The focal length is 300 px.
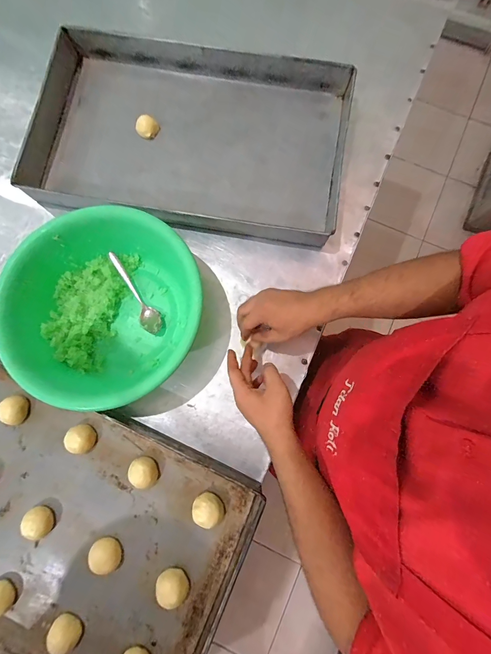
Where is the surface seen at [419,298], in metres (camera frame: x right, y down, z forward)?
(0.234, -0.038, 0.399)

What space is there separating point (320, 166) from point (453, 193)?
1333 mm

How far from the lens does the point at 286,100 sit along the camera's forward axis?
0.636 meters

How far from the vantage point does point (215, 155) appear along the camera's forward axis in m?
0.592

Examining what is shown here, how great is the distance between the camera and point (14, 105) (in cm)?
61.7

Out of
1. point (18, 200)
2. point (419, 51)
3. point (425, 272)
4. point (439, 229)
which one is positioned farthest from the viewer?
point (439, 229)

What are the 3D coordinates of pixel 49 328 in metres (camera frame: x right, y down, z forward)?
(-0.330, 0.003, 0.497)

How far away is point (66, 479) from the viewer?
19.81 inches

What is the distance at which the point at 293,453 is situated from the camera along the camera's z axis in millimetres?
384

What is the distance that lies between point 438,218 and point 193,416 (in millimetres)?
1611

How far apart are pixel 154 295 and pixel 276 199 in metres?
0.312

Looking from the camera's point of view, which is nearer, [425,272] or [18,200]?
[425,272]

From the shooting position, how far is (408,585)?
21.5 centimetres

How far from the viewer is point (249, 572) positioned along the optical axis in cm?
129.2

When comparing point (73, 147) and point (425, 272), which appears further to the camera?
point (73, 147)

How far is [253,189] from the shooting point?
1.953ft

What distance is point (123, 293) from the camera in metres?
0.552

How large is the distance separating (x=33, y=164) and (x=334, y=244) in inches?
23.36

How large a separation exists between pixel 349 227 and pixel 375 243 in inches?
39.70

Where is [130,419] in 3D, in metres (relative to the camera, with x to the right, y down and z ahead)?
(-0.205, 0.164, 0.526)

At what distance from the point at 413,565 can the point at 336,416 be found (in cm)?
17.7

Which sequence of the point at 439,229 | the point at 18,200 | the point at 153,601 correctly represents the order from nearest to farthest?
the point at 153,601 → the point at 18,200 → the point at 439,229

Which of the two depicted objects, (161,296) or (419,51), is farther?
(419,51)
